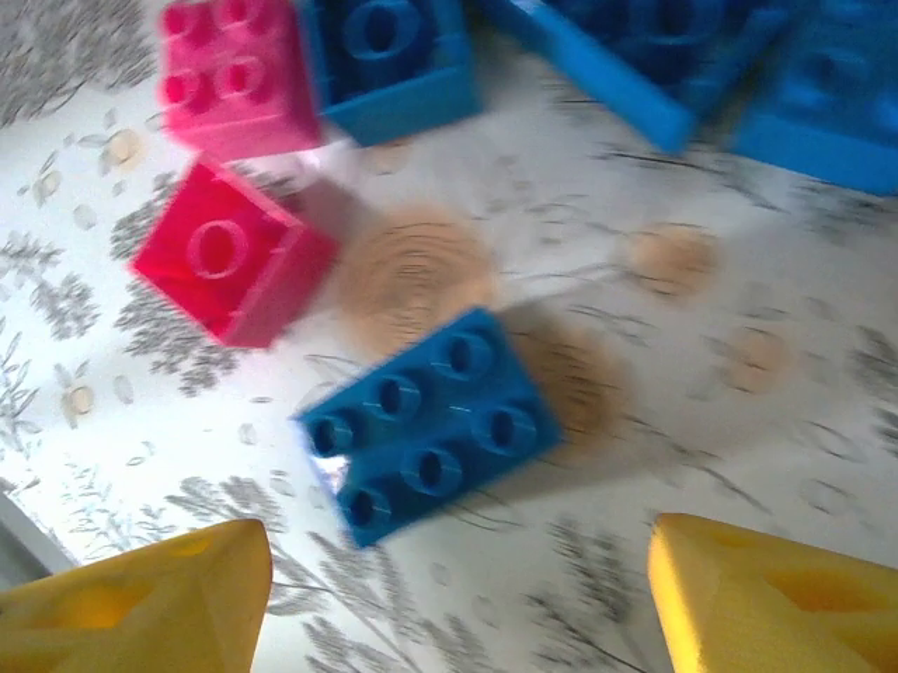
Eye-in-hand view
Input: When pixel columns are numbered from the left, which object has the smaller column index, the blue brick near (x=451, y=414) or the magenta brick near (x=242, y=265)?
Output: the magenta brick
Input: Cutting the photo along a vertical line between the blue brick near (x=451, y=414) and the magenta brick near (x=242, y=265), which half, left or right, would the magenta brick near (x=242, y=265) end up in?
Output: left
